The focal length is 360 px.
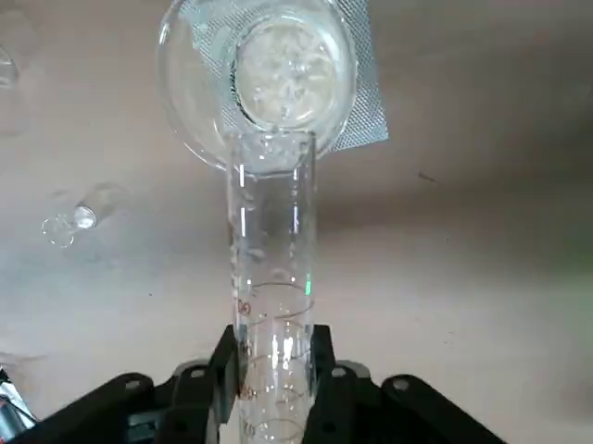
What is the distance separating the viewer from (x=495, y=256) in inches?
17.58

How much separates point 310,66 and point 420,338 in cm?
40.1

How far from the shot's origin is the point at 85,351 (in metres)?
0.552

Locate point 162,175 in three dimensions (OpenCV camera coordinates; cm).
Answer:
(-16.6, -6.4, 43.9)

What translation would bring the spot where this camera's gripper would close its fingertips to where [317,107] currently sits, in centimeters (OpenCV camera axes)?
(2.2, -13.5, 9.8)

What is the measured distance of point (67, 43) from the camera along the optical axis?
391 mm

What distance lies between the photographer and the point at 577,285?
1.484ft

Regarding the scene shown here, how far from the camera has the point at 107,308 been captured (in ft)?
1.703

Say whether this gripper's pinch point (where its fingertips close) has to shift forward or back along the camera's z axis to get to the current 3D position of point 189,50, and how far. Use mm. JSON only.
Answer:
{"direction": "forward", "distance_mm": 56}

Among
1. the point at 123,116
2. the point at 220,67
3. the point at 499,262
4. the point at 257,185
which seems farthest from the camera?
the point at 499,262

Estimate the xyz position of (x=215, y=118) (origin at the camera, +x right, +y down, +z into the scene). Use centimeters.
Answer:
(-5.9, -7.7, 25.6)

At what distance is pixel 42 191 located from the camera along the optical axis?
1.500 feet

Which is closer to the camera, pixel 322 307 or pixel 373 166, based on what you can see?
pixel 373 166

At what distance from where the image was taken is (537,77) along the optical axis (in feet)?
1.213

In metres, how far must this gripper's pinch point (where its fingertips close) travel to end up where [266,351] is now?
0.033

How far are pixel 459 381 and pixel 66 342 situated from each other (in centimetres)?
59.6

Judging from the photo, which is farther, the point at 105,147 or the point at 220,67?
the point at 105,147

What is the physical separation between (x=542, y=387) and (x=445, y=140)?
15.60 inches

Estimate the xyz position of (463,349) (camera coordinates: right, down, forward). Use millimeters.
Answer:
(232, 172, 501)

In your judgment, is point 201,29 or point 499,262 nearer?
point 201,29

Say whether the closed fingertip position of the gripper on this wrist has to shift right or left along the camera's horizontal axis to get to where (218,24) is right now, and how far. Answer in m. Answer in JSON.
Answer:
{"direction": "left", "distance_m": 0.039}

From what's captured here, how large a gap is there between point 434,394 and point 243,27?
8.94 inches

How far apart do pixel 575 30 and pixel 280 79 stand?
0.318 meters

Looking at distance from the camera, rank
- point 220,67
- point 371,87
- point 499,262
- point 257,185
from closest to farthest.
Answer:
point 257,185 → point 220,67 → point 371,87 → point 499,262

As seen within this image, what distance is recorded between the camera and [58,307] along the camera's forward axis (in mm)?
525

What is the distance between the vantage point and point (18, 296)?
0.523 m

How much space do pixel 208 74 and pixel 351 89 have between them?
0.326ft
